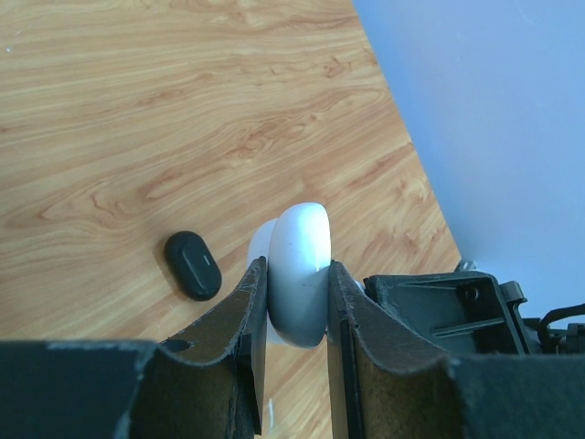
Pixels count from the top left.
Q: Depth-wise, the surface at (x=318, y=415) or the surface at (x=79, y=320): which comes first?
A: surface at (x=79, y=320)
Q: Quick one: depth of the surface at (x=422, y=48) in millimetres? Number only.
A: 710
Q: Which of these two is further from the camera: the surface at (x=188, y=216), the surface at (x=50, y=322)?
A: surface at (x=188, y=216)
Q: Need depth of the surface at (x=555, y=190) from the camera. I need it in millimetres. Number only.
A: 678
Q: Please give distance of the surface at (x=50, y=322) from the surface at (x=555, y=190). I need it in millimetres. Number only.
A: 758
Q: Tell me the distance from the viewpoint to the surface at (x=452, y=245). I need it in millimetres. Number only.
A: 786
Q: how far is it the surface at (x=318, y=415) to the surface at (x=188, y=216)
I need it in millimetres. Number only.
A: 263
